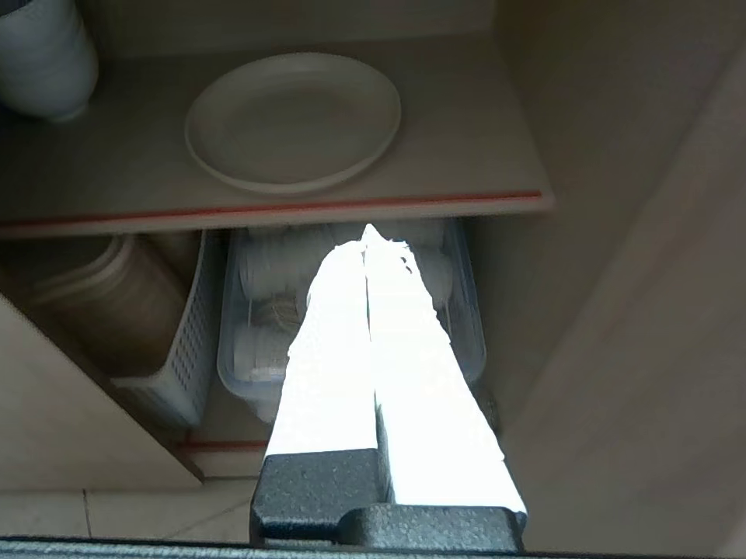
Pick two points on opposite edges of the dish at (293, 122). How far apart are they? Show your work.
True size ≈ 20.0 cm
Edges: (185, 134), (401, 112)
Size in the image = √((401 − 185)² + (134 − 112)²) = 217 px
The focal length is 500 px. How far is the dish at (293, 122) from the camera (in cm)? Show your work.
Depth = focal length × true size ÷ size in the image = 500 × 20.0 ÷ 217 = 46.1 cm
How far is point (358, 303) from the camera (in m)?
0.102
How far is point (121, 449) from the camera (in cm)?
58.4
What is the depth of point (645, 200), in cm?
27.9
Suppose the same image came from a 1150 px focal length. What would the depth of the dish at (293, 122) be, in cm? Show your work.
Depth = focal length × true size ÷ size in the image = 1150 × 20.0 ÷ 217 = 106.0 cm
